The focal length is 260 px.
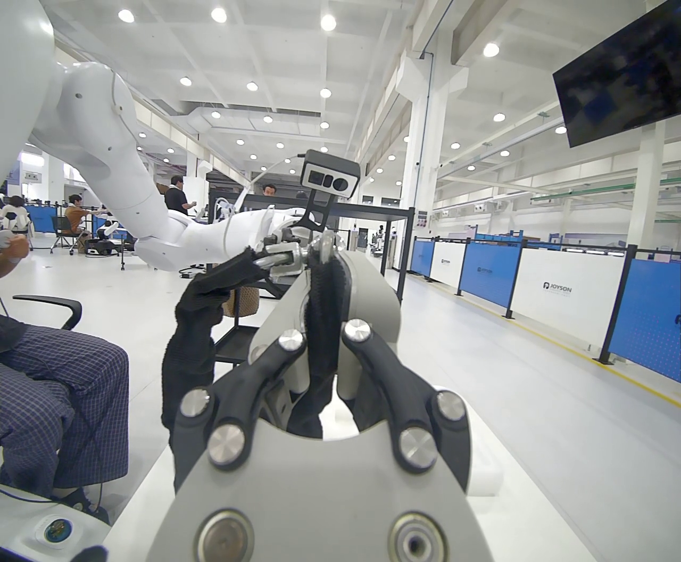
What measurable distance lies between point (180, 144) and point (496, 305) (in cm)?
748.2

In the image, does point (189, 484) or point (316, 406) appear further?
point (316, 406)

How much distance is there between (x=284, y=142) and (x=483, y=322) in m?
6.450

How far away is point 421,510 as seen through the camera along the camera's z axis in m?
0.046

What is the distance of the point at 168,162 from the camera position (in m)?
6.061

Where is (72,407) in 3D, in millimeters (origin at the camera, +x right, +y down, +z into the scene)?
(-631, 339, 596)

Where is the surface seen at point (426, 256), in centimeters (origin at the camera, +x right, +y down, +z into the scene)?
(221.6, -33.2, 572.6)

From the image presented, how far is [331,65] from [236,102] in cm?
232.4

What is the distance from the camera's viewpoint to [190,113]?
19.484ft

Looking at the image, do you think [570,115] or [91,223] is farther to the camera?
[91,223]

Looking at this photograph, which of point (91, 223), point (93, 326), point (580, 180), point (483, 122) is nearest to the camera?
point (93, 326)

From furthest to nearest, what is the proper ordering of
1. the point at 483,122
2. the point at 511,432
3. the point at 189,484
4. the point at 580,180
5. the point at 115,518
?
the point at 483,122 → the point at 580,180 → the point at 511,432 → the point at 115,518 → the point at 189,484

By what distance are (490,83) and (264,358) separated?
6.166 metres

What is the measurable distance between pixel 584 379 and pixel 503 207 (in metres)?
4.814

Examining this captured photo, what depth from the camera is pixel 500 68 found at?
3953 millimetres

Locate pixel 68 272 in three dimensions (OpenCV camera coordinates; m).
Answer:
(-2.413, 0.010, 2.291)

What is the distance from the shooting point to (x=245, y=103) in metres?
5.633

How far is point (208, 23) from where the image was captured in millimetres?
3680

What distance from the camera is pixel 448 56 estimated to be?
13.283 ft

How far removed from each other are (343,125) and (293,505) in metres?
7.490

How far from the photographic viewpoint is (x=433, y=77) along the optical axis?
4.170 m

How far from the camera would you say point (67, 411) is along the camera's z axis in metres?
0.524

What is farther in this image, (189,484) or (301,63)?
(301,63)
